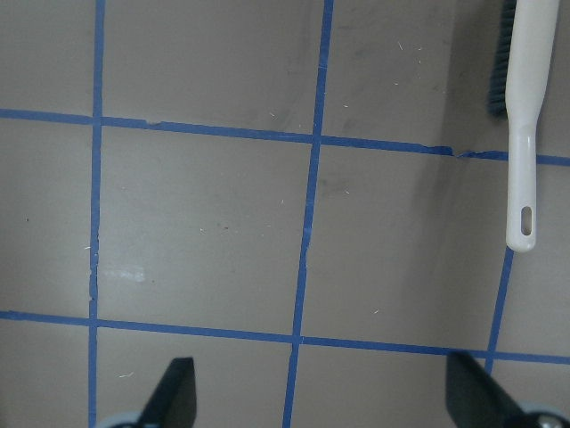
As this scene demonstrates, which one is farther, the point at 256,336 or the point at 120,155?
the point at 256,336

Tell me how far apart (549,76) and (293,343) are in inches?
16.42

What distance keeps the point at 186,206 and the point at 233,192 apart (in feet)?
0.187

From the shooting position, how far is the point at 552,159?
46.1 cm

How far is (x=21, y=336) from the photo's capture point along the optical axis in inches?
19.93

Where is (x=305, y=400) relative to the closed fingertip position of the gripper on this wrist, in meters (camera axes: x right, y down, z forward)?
(0.013, 0.174, 0.356)

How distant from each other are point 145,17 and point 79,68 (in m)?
0.091

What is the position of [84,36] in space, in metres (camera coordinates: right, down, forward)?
(-0.217, -0.193, 0.443)

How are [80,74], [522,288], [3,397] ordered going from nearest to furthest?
[80,74], [522,288], [3,397]

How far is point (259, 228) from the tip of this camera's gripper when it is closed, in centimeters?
32.3

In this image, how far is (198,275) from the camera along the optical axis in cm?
48.9

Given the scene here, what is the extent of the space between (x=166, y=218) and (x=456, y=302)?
0.355m

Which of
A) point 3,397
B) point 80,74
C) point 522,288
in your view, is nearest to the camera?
point 80,74

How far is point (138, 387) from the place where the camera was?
51.7 centimetres

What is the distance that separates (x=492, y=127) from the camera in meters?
0.456

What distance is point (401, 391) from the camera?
0.513 m

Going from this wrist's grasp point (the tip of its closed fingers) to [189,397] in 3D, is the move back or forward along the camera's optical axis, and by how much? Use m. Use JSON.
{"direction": "back", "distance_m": 0.022}

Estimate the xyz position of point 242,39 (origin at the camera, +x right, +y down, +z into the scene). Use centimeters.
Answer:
(-4.6, -18.8, 44.2)

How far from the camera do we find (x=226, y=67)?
448mm

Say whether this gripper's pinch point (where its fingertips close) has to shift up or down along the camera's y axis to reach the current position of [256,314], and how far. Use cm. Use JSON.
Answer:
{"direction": "down", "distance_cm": 6.1}

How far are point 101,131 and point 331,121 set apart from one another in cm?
25.7

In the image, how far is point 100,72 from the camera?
44.9cm

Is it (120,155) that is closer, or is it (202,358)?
(120,155)

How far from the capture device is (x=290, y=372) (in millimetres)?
510

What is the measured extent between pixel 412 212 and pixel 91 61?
1.288ft

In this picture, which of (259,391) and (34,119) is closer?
(34,119)

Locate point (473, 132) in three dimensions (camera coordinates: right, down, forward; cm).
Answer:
(20.7, -9.2, 45.7)
